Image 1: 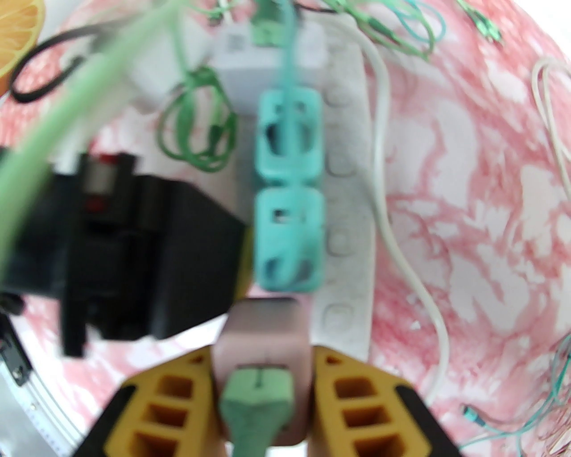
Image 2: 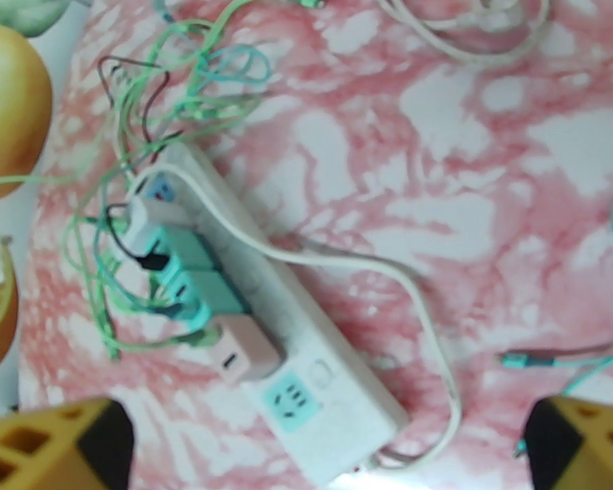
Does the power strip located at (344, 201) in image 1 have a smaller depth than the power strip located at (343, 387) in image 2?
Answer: Yes.
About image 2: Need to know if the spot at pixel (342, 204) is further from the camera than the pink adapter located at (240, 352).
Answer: Yes.
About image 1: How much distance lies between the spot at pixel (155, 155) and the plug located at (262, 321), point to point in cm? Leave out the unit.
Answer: 17.2
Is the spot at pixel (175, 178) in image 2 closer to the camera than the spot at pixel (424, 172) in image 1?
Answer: No.
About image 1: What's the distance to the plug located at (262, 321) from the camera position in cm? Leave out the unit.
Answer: 7.8
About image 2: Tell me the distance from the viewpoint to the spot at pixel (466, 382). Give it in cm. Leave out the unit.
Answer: 26.6
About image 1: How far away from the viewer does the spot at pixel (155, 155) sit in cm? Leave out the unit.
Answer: 20.9
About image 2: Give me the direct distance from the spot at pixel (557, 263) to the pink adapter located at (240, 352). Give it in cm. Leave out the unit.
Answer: 19.6
